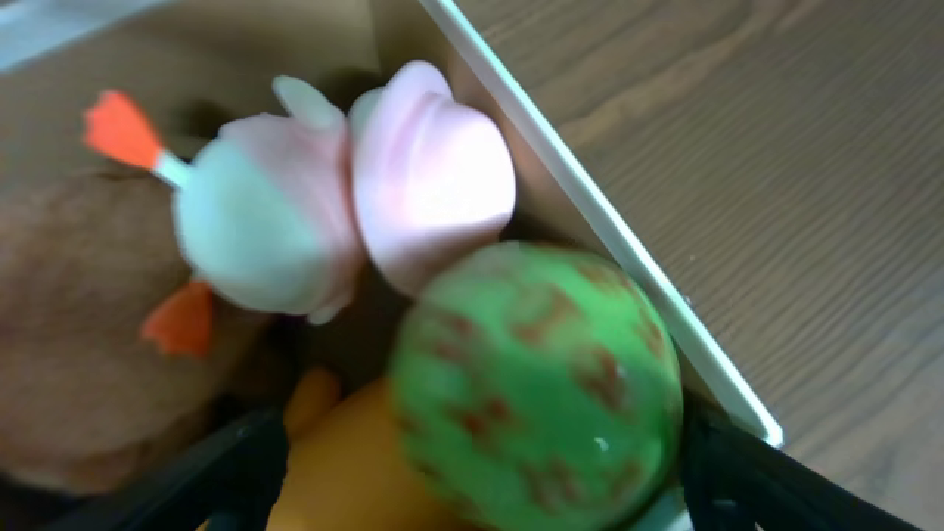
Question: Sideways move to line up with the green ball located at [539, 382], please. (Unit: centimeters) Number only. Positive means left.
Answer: -1.2

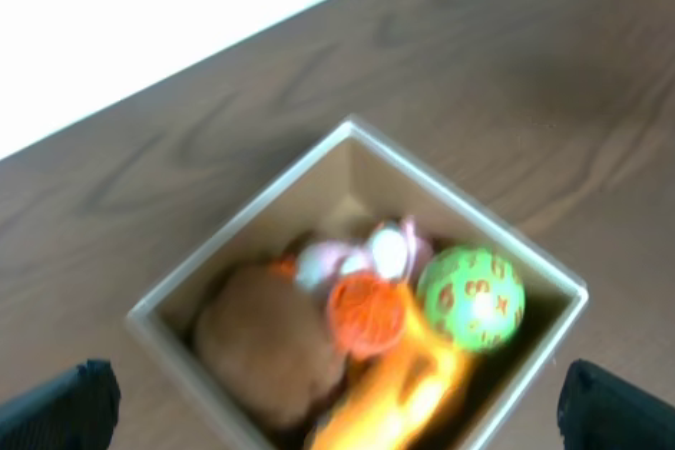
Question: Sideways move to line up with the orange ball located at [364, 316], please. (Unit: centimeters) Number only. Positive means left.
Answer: -2.2

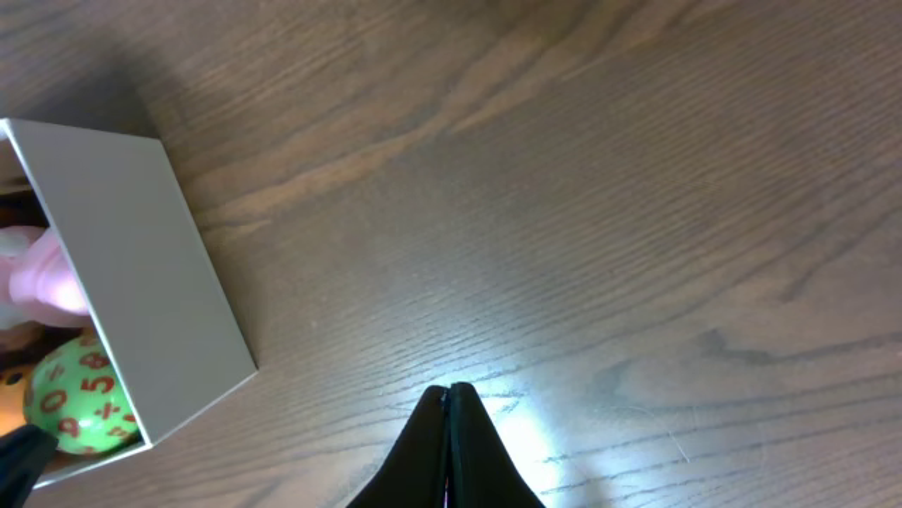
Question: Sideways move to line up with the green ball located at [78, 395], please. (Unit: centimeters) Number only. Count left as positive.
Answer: +19.9

